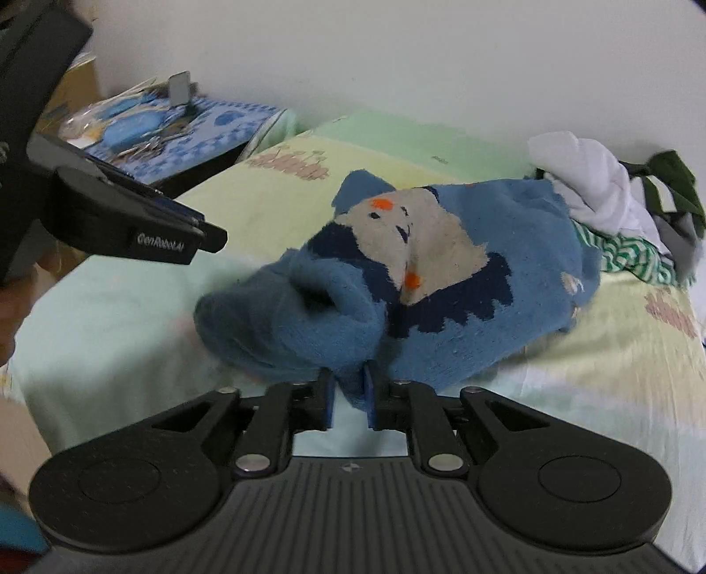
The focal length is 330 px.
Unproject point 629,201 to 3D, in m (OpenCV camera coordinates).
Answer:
(0.403, -0.128, 0.343)

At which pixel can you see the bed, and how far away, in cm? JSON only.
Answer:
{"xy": [132, 318], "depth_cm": 23.2}

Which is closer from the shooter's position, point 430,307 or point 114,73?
point 430,307

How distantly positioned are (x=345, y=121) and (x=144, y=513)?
692 mm

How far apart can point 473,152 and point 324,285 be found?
1.779 ft

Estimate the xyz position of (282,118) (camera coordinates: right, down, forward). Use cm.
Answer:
(-16.7, -38.7, 66.7)

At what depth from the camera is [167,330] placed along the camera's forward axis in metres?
0.229

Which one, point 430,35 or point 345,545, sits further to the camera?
point 430,35

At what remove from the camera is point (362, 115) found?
2.145 ft

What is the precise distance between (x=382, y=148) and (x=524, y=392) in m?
0.452

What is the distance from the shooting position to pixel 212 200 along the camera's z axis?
375 millimetres

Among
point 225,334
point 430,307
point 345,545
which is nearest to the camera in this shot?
point 345,545

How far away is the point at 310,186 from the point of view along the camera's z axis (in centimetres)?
41.1

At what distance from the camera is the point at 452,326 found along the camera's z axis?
198mm

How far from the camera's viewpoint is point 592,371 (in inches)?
9.49

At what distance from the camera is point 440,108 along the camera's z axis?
608 millimetres

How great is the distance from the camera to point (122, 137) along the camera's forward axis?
0.544m

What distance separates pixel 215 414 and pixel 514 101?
0.697m
